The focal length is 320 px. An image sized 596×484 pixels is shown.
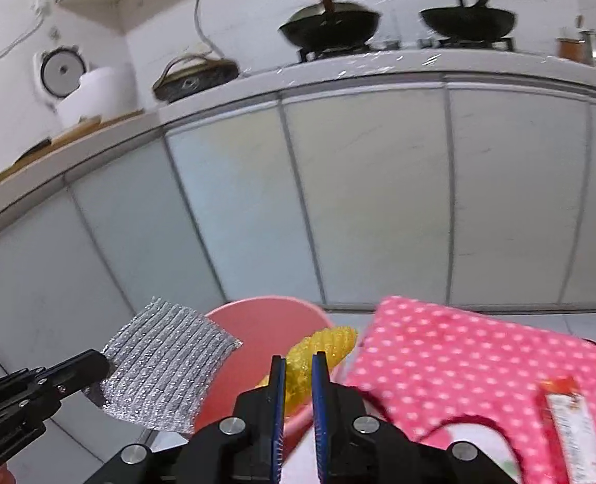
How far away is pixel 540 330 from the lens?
0.26m

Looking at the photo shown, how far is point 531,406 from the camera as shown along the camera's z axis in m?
0.20

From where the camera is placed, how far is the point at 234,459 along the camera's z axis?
0.214ft

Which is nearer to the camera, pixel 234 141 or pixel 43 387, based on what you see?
pixel 43 387

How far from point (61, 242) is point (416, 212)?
0.85m

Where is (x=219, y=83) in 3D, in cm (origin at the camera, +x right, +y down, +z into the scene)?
(-22.4, -47.0, 84.0)

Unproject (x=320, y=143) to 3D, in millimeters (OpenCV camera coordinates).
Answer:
(55, -245, 771)

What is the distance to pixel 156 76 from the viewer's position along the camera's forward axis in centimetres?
133.5

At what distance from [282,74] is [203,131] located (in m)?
0.28

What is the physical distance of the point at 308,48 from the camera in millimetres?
858

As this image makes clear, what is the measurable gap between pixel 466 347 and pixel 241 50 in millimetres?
1372

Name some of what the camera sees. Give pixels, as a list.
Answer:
- soft yellow foam net (325,345)

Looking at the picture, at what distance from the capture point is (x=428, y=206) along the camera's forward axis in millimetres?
767

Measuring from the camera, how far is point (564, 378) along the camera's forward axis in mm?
191

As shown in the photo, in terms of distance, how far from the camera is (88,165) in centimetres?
62.4

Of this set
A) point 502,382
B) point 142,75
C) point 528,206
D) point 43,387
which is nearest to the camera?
point 43,387

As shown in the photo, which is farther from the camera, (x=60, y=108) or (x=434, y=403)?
(x=60, y=108)

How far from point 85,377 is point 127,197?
696 millimetres
